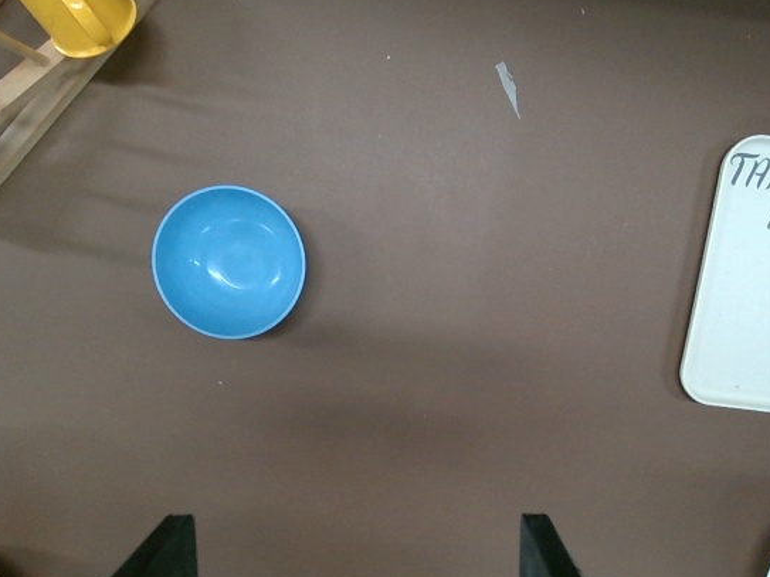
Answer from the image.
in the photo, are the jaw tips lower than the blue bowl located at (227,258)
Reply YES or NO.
YES

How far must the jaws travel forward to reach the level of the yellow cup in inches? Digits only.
10.6

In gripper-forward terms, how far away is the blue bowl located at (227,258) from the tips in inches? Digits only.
14.5

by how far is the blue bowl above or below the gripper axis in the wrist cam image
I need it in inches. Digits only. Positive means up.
3.4

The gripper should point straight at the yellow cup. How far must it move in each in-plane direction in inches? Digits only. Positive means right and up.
-8.8, 10.7

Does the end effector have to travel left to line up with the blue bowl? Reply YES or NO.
YES

